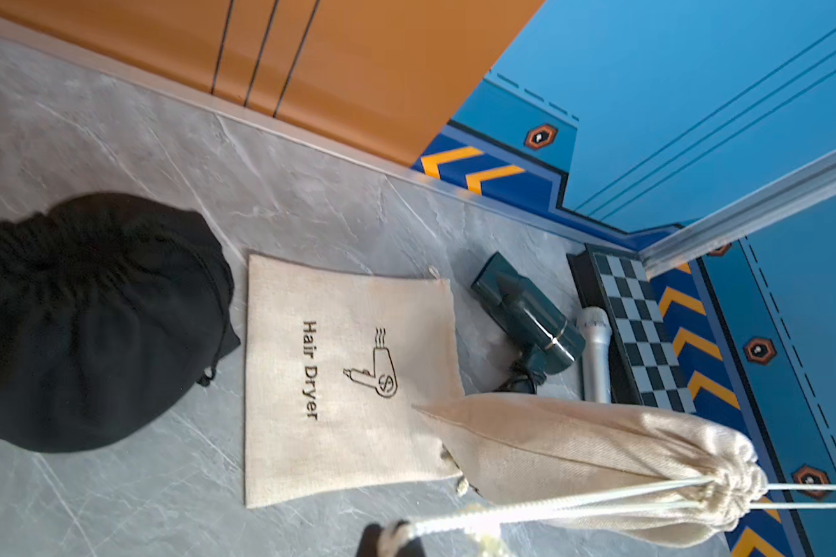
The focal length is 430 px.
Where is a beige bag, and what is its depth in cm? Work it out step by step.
Pixel: (352, 339)
Opposite edges: (352, 487), (355, 275)
Span in pixels = √((355 − 352)² + (487 − 275)²) = 212 px
Real span ≈ 20.4 cm
Depth = focal length × real span ÷ span in pixels = 430 × 20.4 ÷ 212 = 41.4 cm
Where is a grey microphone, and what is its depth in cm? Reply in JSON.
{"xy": [594, 321], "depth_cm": 62.8}
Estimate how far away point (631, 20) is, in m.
0.456
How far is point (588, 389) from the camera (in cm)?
60.3
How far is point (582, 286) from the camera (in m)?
0.697
